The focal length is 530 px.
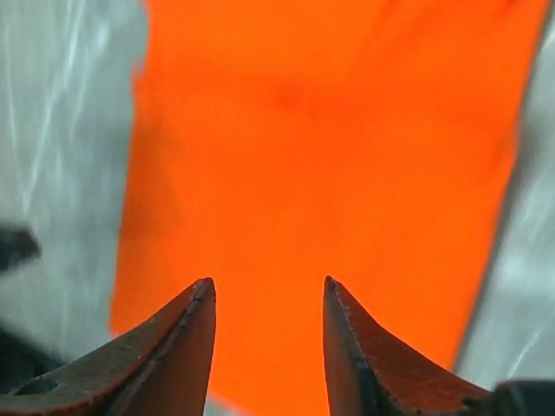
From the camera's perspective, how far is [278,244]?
0.304 m

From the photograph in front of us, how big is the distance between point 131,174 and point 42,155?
0.344 ft

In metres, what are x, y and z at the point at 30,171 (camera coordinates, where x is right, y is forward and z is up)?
(-0.203, 0.432, 0.030)

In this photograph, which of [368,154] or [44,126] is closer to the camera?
[368,154]

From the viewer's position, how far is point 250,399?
1.088 feet

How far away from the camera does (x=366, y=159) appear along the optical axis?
0.884ft

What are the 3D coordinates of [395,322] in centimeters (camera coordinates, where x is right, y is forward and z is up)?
(6.2, 27.2, -6.0)

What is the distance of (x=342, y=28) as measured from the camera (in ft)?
0.877

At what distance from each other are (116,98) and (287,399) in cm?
23.3

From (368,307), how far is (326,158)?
8.3 cm

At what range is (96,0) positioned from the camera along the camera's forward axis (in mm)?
369

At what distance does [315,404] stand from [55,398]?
0.860 feet

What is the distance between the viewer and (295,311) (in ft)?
0.994

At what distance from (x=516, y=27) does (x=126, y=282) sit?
296 millimetres

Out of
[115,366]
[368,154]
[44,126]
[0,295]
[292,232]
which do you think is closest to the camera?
[115,366]

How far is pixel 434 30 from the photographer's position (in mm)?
244

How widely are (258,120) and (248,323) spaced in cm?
12.3

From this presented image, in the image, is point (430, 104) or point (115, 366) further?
point (430, 104)

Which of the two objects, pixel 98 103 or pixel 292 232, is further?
pixel 98 103

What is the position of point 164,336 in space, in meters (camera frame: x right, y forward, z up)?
(-0.022, 0.100, -0.025)

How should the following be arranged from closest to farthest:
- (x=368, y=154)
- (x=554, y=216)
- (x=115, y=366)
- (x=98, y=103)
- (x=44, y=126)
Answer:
(x=115, y=366) → (x=554, y=216) → (x=368, y=154) → (x=98, y=103) → (x=44, y=126)

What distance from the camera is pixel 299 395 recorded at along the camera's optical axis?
12.29 inches

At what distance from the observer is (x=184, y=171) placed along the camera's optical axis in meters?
0.333
